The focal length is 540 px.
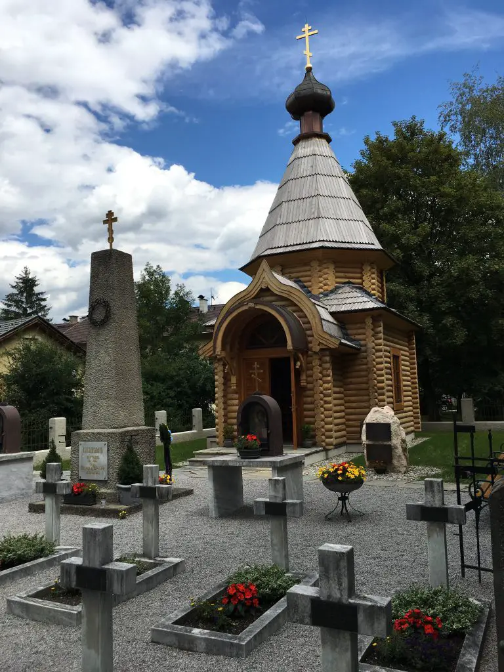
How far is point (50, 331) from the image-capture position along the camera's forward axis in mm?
24703

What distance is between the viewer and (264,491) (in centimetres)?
1093

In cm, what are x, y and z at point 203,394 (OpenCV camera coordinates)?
(-228, 274, 2559)

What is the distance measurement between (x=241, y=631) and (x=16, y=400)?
17234 mm

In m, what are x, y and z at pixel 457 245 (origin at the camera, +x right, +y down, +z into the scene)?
(9.24, -4.08, 24.38)

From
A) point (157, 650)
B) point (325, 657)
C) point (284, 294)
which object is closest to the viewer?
point (325, 657)

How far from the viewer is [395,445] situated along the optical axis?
40.6 ft

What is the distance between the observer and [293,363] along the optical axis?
15250 millimetres

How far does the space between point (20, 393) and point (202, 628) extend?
17.1 metres

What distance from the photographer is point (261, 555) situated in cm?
647

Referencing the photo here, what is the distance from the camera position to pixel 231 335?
16062 mm

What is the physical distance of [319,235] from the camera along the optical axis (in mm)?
17938

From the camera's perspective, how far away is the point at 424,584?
207 inches

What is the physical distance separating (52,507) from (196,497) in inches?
160

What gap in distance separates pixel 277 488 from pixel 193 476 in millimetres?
8155

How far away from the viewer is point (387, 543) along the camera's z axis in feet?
22.7

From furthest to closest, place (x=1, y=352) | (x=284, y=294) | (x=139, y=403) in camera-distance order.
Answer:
(x=1, y=352) > (x=284, y=294) > (x=139, y=403)

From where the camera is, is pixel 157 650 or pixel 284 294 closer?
pixel 157 650

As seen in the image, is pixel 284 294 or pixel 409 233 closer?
pixel 284 294

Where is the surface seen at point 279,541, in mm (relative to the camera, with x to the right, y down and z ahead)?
(289, 2130, 5617)

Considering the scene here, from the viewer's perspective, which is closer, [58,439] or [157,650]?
[157,650]

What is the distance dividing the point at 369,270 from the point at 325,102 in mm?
7515

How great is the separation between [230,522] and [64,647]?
4.38 meters
